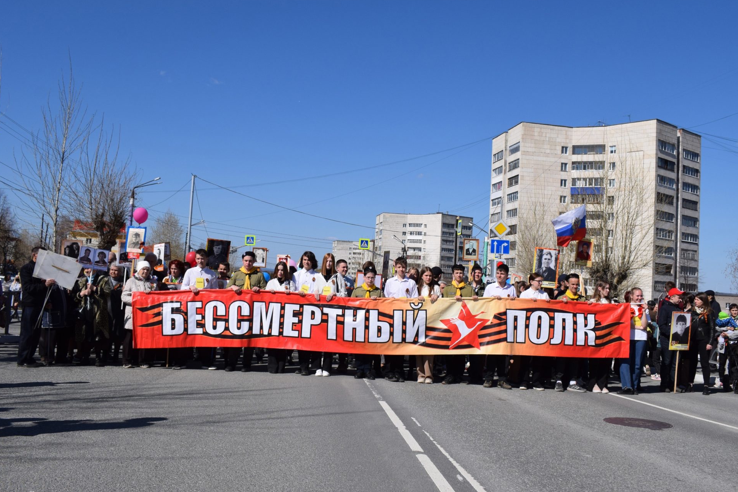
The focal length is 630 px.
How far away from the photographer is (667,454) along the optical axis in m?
6.69

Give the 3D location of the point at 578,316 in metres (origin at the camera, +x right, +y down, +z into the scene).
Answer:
(4.18, 1.40, 12.45)

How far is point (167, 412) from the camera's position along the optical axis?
7.83m

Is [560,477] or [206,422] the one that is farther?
[206,422]

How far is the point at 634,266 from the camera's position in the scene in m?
42.3

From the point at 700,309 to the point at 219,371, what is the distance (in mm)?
10244

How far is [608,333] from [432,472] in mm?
7943

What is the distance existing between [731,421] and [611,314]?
3.47m

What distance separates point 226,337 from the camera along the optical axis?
12410 millimetres

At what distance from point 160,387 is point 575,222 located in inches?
537

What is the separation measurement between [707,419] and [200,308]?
914cm

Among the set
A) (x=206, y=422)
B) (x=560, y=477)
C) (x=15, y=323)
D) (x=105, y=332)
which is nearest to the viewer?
(x=560, y=477)

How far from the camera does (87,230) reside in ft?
104

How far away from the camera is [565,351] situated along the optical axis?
12.2 metres

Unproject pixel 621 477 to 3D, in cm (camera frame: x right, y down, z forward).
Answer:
(228, 210, 565)

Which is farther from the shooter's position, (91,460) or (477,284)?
(477,284)

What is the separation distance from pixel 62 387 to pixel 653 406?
9403 millimetres

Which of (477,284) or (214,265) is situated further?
(214,265)

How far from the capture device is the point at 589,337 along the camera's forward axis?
40.3 ft

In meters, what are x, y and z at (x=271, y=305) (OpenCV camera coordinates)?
(-1.93, 1.18, 12.50)

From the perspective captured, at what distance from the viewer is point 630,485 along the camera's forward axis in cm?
543

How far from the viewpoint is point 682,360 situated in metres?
13.3

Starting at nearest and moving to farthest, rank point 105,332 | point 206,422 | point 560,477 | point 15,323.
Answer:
point 560,477
point 206,422
point 105,332
point 15,323
